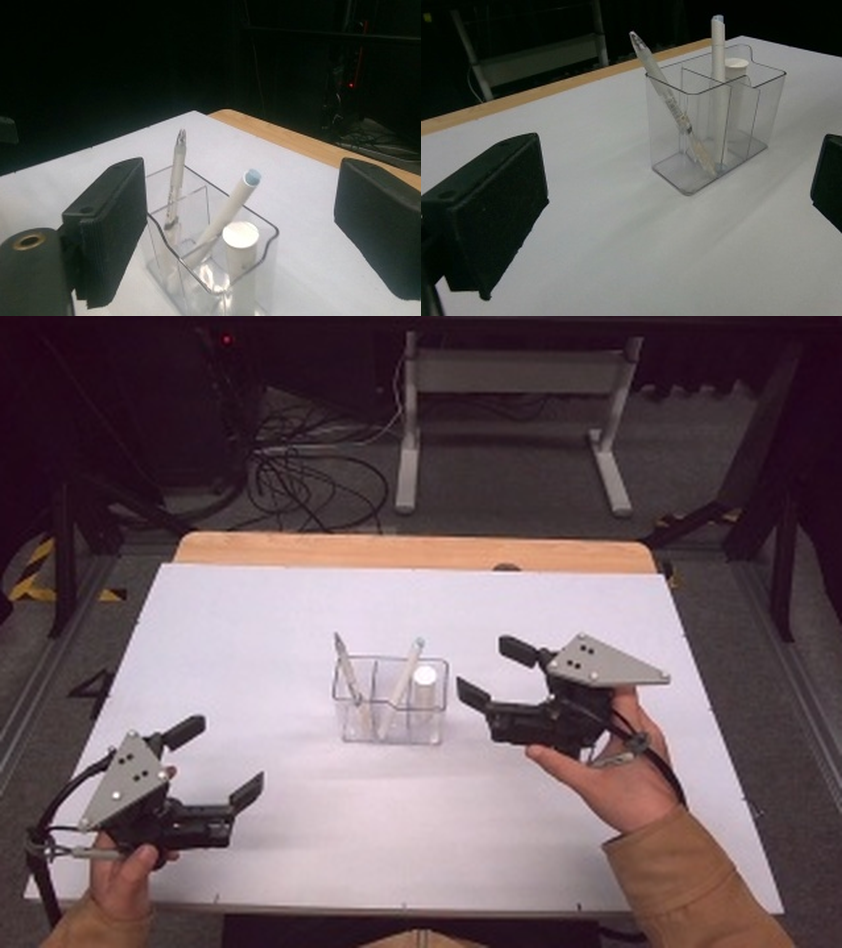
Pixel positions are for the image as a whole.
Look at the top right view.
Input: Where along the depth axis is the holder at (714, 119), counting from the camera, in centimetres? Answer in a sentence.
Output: The estimated depth of the holder at (714, 119) from the camera is 22.4 centimetres.
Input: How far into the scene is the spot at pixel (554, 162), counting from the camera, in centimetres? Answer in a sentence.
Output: From where the picture was taken, the spot at pixel (554, 162) is about 32.0 centimetres away.
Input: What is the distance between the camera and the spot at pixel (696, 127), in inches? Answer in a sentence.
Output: Measured from the camera, the spot at pixel (696, 127) is 8.7 inches away.
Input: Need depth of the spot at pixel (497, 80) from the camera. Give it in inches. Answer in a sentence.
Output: From the viewpoint of this photo, the spot at pixel (497, 80) is 66.3 inches away.
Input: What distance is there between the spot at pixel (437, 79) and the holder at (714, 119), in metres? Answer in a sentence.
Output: Measured in 3D, the distance from the spot at pixel (437, 79) to the holder at (714, 119) is 1.760 metres.
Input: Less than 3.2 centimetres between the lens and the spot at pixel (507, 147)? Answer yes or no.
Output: no
